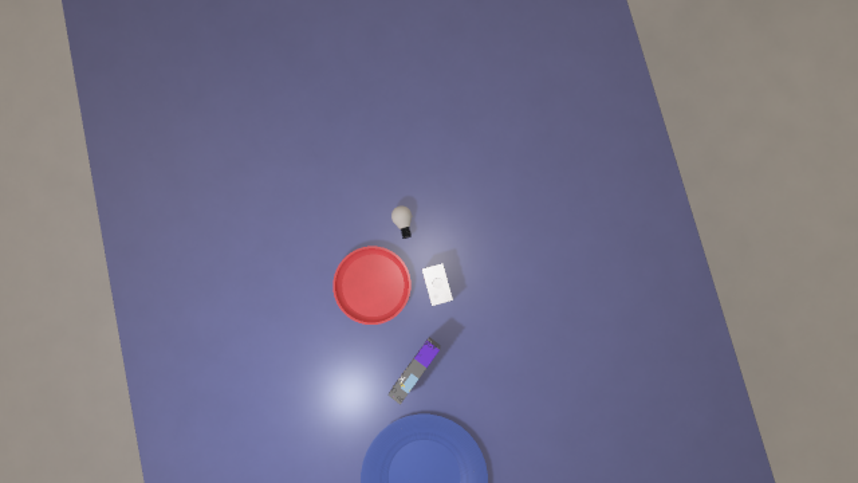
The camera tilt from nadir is 6 deg.
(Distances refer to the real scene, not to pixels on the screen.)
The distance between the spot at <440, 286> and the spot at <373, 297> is 0.116 m.
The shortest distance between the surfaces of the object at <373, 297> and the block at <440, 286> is 0.023 m.
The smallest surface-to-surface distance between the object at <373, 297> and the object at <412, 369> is 0.062 m.
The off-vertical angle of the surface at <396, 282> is 89 deg.
